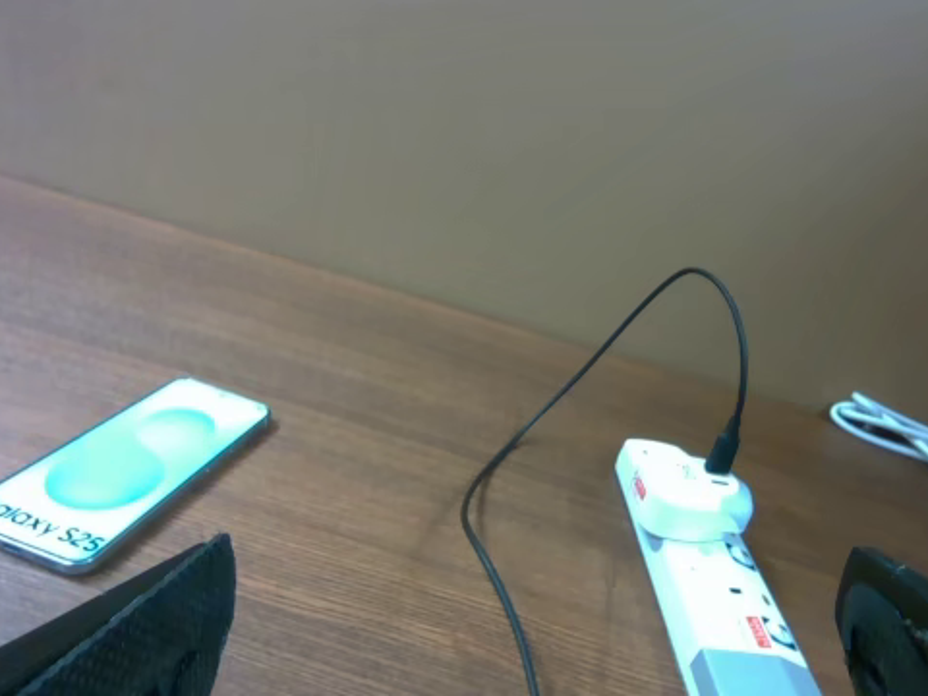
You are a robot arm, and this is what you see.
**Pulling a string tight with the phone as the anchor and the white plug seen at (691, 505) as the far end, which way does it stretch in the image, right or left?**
Right

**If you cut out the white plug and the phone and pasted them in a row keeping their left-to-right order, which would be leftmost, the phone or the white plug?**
The phone

